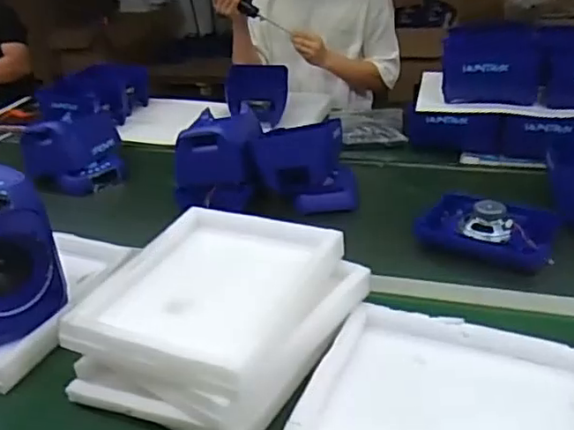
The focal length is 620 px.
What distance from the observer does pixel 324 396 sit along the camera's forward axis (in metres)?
0.802

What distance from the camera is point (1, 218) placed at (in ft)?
2.942

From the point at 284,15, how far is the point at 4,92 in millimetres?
1189

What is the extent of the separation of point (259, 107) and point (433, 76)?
487 millimetres

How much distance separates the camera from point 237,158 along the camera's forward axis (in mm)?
1358

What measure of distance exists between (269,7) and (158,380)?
151.7cm

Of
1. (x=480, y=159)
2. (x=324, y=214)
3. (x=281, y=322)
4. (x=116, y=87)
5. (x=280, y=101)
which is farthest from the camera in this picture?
(x=116, y=87)

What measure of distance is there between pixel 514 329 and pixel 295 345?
31.4cm

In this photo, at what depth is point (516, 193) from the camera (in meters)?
1.484

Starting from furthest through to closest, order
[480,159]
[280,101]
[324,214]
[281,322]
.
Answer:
1. [280,101]
2. [480,159]
3. [324,214]
4. [281,322]

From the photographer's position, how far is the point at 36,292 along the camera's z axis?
983mm

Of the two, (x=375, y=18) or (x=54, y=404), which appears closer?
(x=54, y=404)

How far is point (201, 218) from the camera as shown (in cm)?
108.1

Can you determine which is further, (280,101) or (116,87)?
(116,87)

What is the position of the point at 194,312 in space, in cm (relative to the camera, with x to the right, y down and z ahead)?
(-13.0, 13.7, 86.4)

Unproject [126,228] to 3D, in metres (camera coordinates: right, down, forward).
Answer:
(-0.396, 0.034, 1.507)

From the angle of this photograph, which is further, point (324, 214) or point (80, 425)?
point (324, 214)

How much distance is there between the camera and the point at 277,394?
32.01 inches

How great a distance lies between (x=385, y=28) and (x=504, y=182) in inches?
28.87

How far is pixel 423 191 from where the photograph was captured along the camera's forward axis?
147.6cm

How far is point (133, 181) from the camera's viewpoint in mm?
1579

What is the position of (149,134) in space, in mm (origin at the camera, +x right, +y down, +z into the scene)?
(-412, -242, 1831)

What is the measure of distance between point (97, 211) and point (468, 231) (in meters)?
0.862
